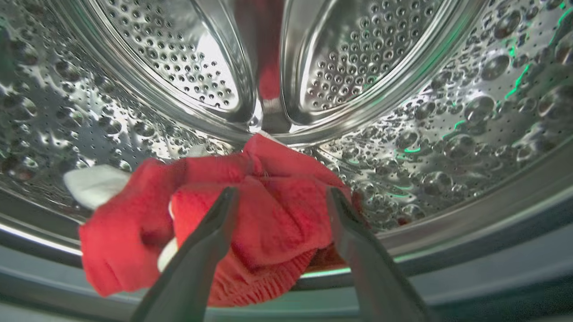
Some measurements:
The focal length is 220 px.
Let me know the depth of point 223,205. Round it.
around 8 cm
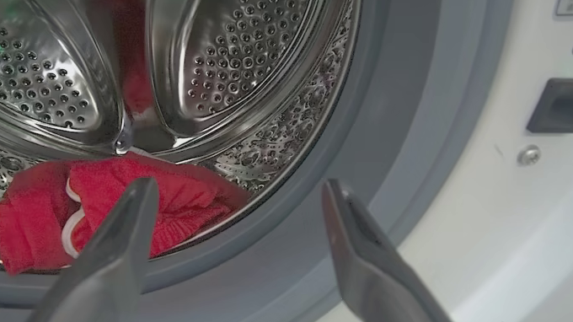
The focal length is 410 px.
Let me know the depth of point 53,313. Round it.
around 6 cm
